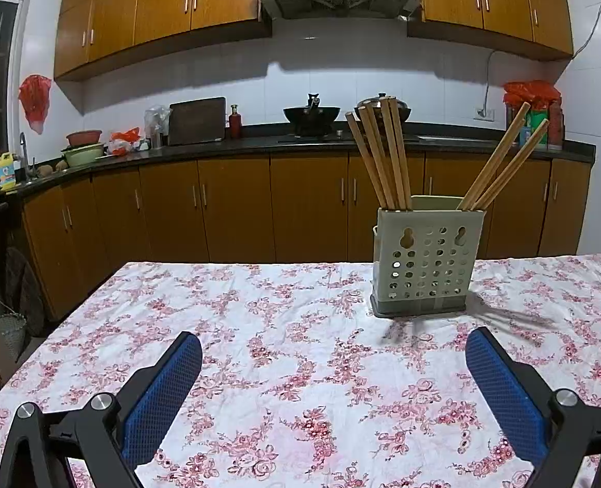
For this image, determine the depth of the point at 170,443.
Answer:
22.1 centimeters.
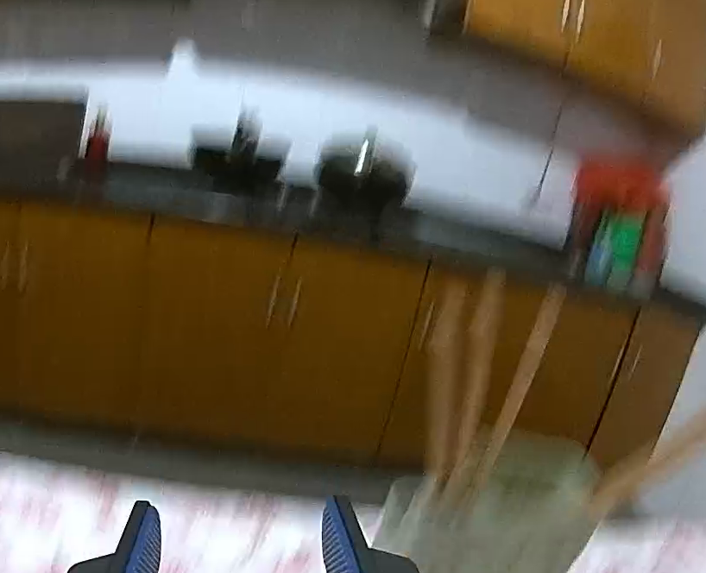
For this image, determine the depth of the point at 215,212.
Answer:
135.8 centimeters.
